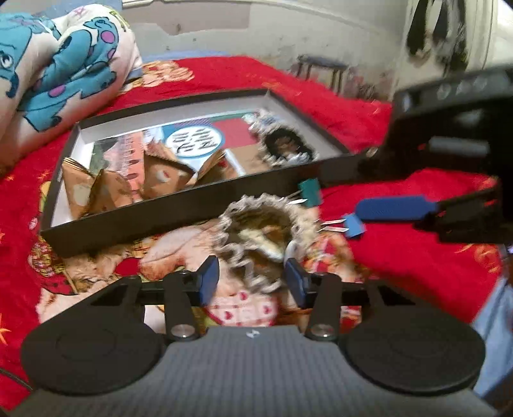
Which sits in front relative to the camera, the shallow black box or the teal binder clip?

The shallow black box.

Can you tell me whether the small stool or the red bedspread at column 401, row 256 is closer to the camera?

The red bedspread.

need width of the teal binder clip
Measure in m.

Approx. 0.020 m.

